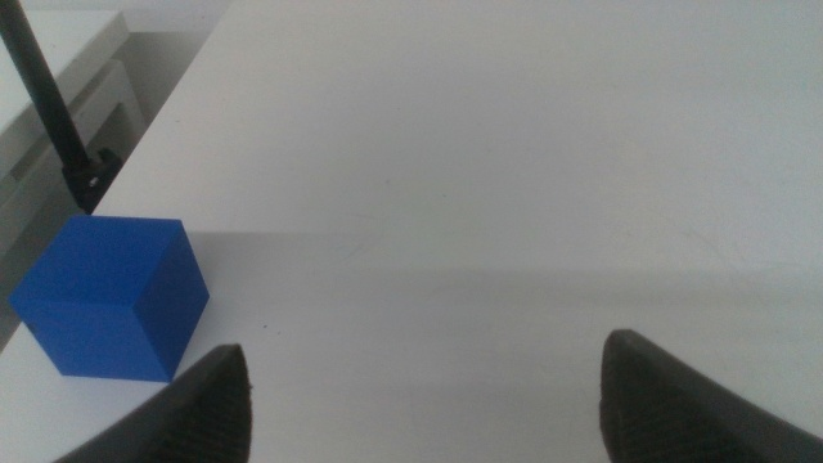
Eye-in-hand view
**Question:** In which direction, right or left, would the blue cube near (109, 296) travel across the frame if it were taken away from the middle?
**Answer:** left

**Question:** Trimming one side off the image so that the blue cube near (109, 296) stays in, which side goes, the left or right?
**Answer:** right

